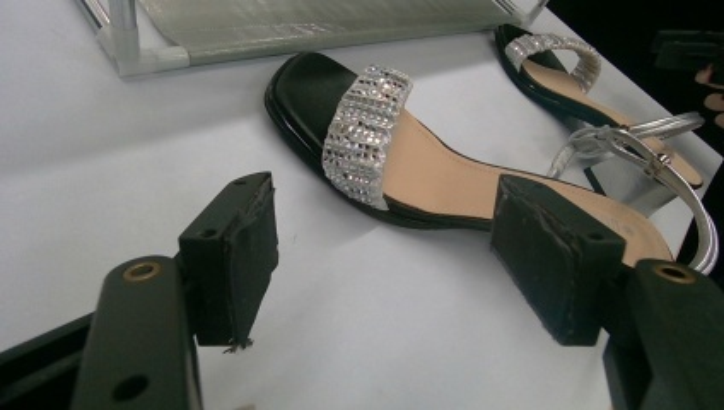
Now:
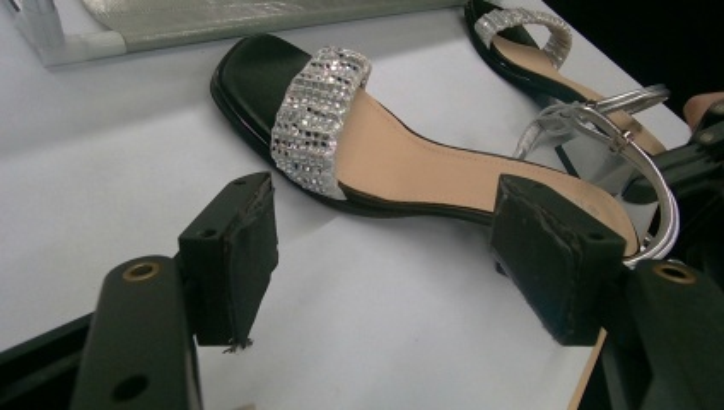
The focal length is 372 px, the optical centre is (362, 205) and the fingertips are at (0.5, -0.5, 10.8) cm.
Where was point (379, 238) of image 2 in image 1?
[417, 249]
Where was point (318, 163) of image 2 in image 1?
[367, 173]
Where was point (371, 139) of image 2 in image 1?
[411, 153]
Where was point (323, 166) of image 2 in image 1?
[371, 177]
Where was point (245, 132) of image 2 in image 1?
[295, 142]
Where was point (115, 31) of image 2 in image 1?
[181, 46]
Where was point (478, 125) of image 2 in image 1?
[510, 144]
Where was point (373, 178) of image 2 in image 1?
[414, 190]
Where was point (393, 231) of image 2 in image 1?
[431, 242]
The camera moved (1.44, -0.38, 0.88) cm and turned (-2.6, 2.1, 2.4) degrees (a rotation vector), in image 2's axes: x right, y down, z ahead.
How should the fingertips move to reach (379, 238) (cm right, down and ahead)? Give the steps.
Same point in image 1: (417, 249)
Lens distortion: small
Corrected for the turn = (417, 249) rotated by (2.6, -2.1, -2.4) degrees = (404, 230)
Shift in x = 404 − 379 = 25 px
Pixels from centre = 404 − 362 = 42 px
Depth = (focal length × move right − pixels from centre × move ahead) ÷ shift = (372 × 1.44 − 42 × 0.88) ÷ 25 = (535.68 − 36.96) ÷ 25 = 498.72 ÷ 25 = 19.9 cm
Right of the camera = (x − centre x) × depth ÷ focal length = (379 − 362) × 19.9 ÷ 372 = 0.9 cm
Down from the camera = (y − centre y) × depth ÷ focal length = (238 − 205) × 19.9 ÷ 372 = 1.8 cm
From the fingertips = (right, down, depth) − fingertips = (0.9, 1.8, 19.9) − (0.5, -0.5, 10.8) = (0.4, 2.3, 9.1) cm
If I closed now, would that point be between the fingertips? no
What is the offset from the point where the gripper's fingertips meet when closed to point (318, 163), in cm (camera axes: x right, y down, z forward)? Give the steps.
Same point in image 1: (367, 173)
Lens distortion: small
Corrected for the turn = (367, 173) rotated by (2.6, -2.1, -2.4) degrees = (352, 156)
Shift in x = 352 − 318 = 34 px
Pixels from centre = 352 − 362 = -10 px
Depth = (focal length × move right − pixels from centre × move ahead) ÷ shift = (372 × 1.44 − (-10) × 0.88) ÷ 34 = (535.68 − (-8.8)) ÷ 34 = 544.48 ÷ 34 = 16.0 cm
Right of the camera = (x − centre x) × depth ÷ focal length = (318 − 362) × 16.0 ÷ 372 = -1.9 cm
Down from the camera = (y − centre y) × depth ÷ focal length = (163 − 205) × 16.0 ÷ 372 = -1.8 cm
From the fingertips = (right, down, depth) − fingertips = (-1.9, -1.8, 16.0) − (0.5, -0.5, 10.8) = (-2.4, -1.3, 5.2) cm
If I closed now, would that point be between the fingertips? no
